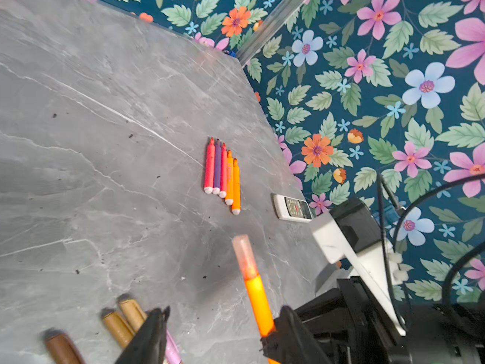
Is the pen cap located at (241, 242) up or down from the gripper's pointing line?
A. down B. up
A. down
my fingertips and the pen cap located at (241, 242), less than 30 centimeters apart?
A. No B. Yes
B. Yes
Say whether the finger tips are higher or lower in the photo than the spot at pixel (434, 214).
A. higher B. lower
B. lower
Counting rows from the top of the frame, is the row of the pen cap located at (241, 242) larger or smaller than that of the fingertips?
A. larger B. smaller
B. smaller
